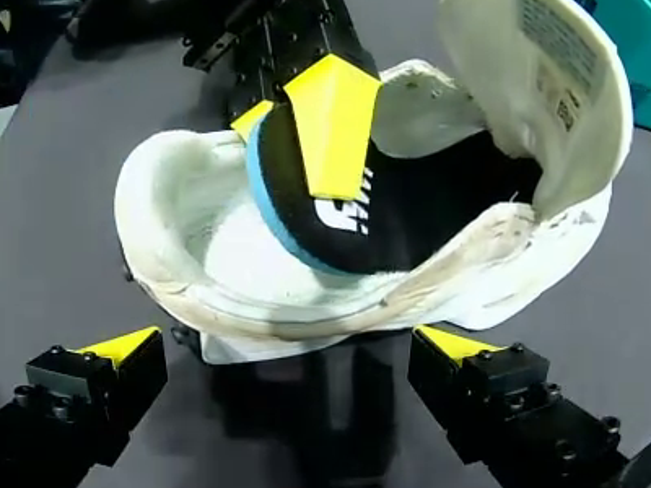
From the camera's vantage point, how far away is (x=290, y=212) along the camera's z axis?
94mm

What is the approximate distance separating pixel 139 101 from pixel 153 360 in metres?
0.231

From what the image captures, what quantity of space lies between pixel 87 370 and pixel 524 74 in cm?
16.0

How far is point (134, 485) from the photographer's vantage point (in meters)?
0.144

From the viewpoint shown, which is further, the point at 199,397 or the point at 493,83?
the point at 199,397

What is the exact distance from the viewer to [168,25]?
0.274m

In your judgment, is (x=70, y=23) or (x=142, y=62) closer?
(x=142, y=62)

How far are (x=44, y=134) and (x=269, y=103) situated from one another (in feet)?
0.874

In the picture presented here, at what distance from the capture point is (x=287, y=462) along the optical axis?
160mm

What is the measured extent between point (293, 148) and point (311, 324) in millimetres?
55

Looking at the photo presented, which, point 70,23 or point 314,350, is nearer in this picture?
point 314,350

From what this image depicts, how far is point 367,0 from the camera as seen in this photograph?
29.7cm

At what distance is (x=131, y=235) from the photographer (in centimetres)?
8.2

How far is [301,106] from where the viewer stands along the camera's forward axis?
9.4cm

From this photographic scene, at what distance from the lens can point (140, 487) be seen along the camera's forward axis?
0.145m

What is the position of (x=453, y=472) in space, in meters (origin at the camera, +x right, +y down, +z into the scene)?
(0.078, 0.135, 0.160)

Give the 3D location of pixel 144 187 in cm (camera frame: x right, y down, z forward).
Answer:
(-4.9, -1.5, 8.4)
